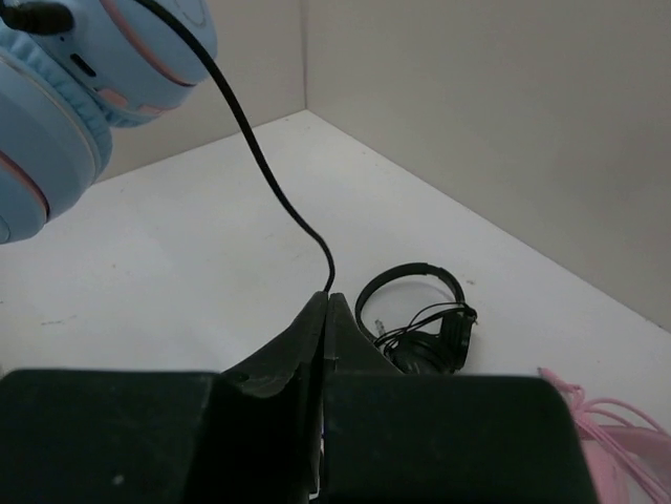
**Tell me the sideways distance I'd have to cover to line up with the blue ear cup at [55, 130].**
91 mm to the left.

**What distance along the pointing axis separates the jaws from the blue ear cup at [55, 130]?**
Roughly 36 mm.

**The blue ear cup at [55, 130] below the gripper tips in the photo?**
No.

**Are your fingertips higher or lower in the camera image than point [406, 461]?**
Higher.

